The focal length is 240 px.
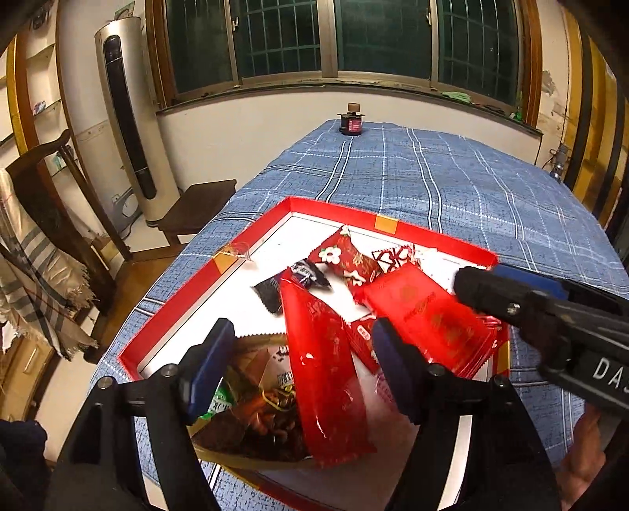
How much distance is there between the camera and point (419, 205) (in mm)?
292

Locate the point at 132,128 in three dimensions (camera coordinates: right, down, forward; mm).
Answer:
(-1151, -875, 1158)

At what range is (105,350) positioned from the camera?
43.3 centimetres

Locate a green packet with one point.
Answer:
(214, 401)

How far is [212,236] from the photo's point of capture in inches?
10.93

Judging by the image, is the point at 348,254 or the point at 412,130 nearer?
the point at 348,254

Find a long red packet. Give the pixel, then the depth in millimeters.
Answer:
(326, 377), 110 millimeters

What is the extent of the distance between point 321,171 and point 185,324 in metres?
0.319

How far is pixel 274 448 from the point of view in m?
0.089

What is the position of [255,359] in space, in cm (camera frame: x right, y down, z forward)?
(-2.6, 5.5, 12.1)

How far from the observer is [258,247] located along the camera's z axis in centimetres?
25.5

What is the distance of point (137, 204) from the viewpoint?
1740 mm

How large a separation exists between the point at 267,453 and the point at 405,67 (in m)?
1.634

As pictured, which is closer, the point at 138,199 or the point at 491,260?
the point at 491,260

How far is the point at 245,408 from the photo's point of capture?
10.1cm

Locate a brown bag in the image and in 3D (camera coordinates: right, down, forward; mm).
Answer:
(256,425), at (-22, 79, 94)

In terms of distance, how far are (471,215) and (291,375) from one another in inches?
12.44

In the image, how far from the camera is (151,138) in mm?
1373

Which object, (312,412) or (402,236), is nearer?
(312,412)

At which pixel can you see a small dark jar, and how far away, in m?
(351,121), 0.559 m

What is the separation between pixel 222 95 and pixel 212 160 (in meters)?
0.524

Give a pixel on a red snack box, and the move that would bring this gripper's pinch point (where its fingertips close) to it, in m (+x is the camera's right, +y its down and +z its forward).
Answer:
[393, 225], offset (0.100, -0.070, 0.120)
